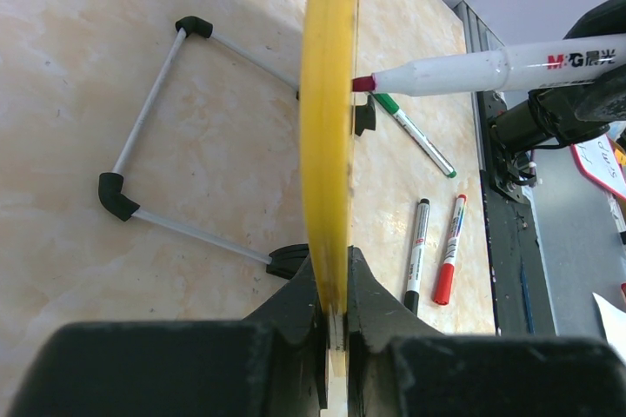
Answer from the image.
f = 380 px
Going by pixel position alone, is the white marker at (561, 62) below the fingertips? No
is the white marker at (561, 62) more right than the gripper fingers Yes
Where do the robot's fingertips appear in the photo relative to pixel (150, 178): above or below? Below
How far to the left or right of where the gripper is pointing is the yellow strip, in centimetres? Left: 0.1 centimeters
